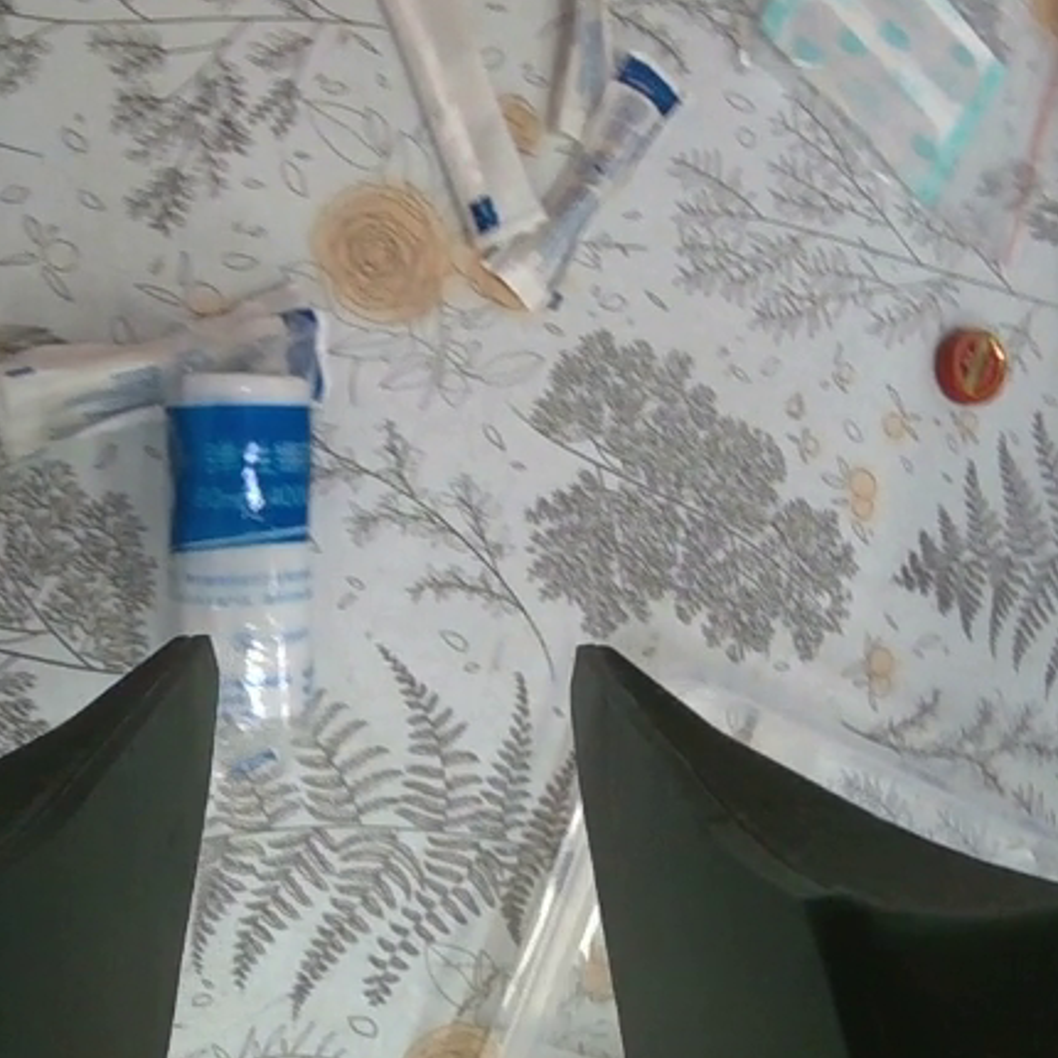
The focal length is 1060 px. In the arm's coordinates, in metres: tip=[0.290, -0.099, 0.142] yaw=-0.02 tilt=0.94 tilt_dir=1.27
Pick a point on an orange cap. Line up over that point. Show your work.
Orange cap: at (973, 365)
Going straight down, the gripper lands at: (245, 618)
Offset right in the image ≈ 0.254 m
Offset up in the image ≈ 0.079 m
Image right, in the arm's axes = (cos(yaw), sin(yaw)) = (cos(-0.02), sin(-0.02)) = (1.000, -0.020)
Image up, in the arm's axes = (-sin(yaw), cos(yaw)) = (0.020, 1.000)
Move = offset right × image right + offset up × image up = 0.254 × (1.000, -0.020) + 0.079 × (0.020, 1.000) = (0.256, 0.074) m
Goal = tip + move = (0.290, -0.099) + (0.256, 0.074) = (0.546, -0.025) m
Length of the move = √(0.256² + 0.074²) = 0.266 m
Lined up already (within 0.02 m)? 0.266 ≥ 0.02, so no
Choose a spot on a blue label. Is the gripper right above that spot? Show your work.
Blue label: at (242, 508)
Going straight down, the gripper lands at: (245, 618)
Offset right in the image ≈ -0.002 m
Offset up in the image ≈ 0.026 m
Image right, in the arm's axes = (cos(yaw), sin(yaw)) = (cos(-0.02), sin(-0.02)) = (1.000, -0.020)
Image up, in the arm's axes = (-sin(yaw), cos(yaw)) = (0.020, 1.000)
Move = offset right × image right + offset up × image up = -0.002 × (1.000, -0.020) + 0.026 × (0.020, 1.000) = (-0.001, 0.026) m
Goal = tip + move = (0.290, -0.099) + (-0.001, 0.026) = (0.289, -0.073) m
Length of the move = √((-0.001)² + 0.026²) = 0.026 m
Lined up (within 0.02 m)? 0.026 ≥ 0.02, so no
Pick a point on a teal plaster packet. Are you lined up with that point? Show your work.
Teal plaster packet: at (882, 30)
Going straight down, the gripper lands at: (245, 618)
Offset right in the image ≈ 0.220 m
Offset up in the image ≈ 0.191 m
Image right, in the arm's axes = (cos(yaw), sin(yaw)) = (cos(-0.02), sin(-0.02)) = (1.000, -0.020)
Image up, in the arm's axes = (-sin(yaw), cos(yaw)) = (0.020, 1.000)
Move = offset right × image right + offset up × image up = 0.220 × (1.000, -0.020) + 0.191 × (0.020, 1.000) = (0.224, 0.187) m
Goal = tip + move = (0.290, -0.099) + (0.224, 0.187) = (0.514, 0.088) m
Length of the move = √(0.224² + 0.187²) = 0.292 m
Lined up (within 0.02 m)? 0.292 ≥ 0.02, so no
